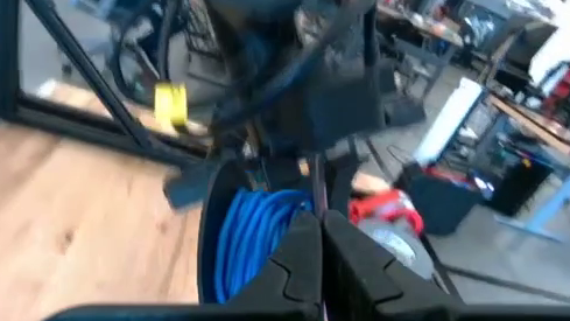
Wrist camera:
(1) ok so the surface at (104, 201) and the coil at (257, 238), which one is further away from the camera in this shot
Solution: The surface at (104, 201)
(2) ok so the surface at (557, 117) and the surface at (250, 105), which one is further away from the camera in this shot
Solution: The surface at (557, 117)
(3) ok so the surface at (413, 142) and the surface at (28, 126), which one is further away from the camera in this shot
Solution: The surface at (413, 142)
